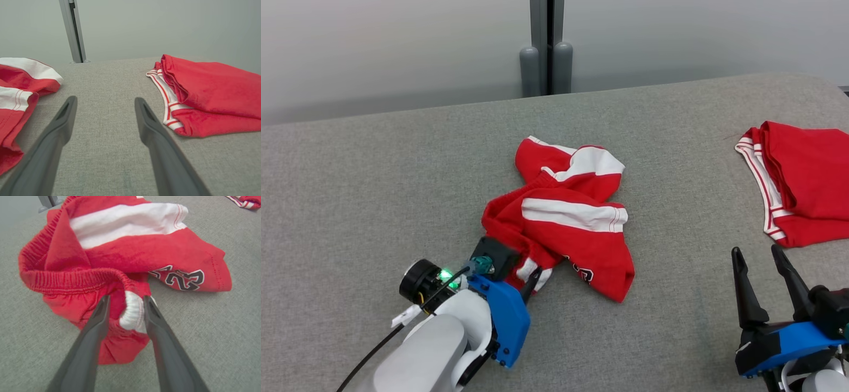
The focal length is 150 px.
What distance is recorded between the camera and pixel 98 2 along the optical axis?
1.822 ft

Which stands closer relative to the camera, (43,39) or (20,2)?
(20,2)

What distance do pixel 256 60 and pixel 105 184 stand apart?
0.959 meters

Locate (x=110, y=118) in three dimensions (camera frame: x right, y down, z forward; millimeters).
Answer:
(-30, 29, 220)

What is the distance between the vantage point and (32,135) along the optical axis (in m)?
0.186

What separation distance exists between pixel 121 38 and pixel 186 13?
0.922 ft

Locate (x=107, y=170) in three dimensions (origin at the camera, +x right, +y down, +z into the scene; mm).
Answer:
(-25, 79, 162)

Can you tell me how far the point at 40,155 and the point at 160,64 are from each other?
0.291 metres

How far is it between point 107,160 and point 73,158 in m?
0.041

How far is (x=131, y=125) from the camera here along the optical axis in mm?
211

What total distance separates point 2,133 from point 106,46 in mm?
592

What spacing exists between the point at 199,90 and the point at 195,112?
0.126ft

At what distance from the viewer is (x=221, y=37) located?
2.323 ft

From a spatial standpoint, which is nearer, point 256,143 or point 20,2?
point 256,143

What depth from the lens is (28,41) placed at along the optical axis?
58.9 centimetres

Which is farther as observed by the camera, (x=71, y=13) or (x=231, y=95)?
(x=71, y=13)

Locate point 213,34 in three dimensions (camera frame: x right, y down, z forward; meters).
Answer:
(0.361, -0.283, 0.693)

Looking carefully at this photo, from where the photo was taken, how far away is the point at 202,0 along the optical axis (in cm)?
60.2

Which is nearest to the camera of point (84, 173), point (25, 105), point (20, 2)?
point (84, 173)

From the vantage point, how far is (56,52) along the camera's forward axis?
0.640 metres

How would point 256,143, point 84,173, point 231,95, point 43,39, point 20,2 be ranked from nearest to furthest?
point 84,173 → point 256,143 → point 231,95 → point 20,2 → point 43,39

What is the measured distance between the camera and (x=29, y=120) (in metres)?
0.207

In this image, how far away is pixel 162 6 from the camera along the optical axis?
59.8 cm
